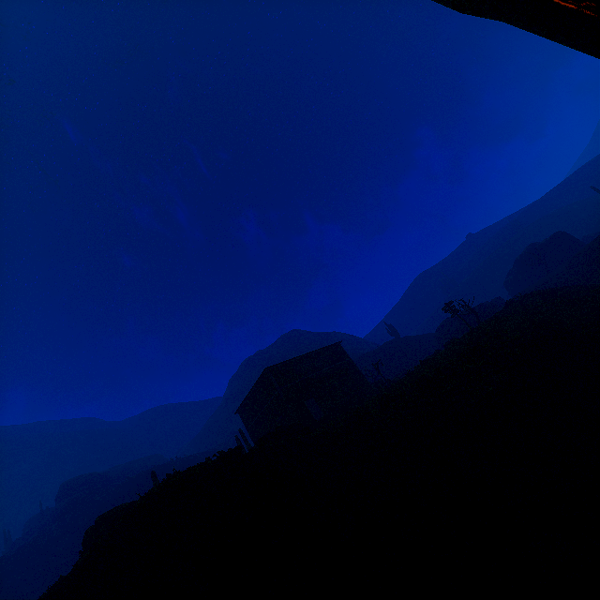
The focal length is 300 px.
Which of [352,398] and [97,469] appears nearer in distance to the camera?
[352,398]

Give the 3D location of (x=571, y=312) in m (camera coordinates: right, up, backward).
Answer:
(15.46, -0.72, -17.09)

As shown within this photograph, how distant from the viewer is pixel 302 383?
26781 millimetres

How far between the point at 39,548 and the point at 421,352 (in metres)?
57.7

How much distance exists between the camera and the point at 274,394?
25.8 meters

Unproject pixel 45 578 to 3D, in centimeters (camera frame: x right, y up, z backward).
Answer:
(-2919, -3199, -3441)

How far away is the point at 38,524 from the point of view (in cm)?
4688

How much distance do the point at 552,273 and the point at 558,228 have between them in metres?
33.1

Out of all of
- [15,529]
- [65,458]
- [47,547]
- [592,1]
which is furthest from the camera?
[65,458]

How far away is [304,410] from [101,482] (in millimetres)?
46633

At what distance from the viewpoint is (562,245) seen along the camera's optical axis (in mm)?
43719

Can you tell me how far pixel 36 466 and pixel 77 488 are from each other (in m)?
43.8

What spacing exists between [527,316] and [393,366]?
91.0ft

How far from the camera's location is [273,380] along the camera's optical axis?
1009 inches

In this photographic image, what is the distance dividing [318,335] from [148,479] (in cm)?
4539

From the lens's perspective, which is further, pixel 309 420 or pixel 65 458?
pixel 65 458

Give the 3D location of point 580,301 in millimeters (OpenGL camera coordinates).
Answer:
(18090, -91, -19328)

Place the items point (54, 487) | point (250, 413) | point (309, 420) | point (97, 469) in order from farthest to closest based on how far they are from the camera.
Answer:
point (97, 469) > point (54, 487) > point (250, 413) > point (309, 420)

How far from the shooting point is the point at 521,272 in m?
47.8

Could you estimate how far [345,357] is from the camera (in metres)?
31.8

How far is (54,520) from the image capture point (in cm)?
4381

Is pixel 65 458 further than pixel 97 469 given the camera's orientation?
Yes

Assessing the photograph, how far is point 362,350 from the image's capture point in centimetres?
6419
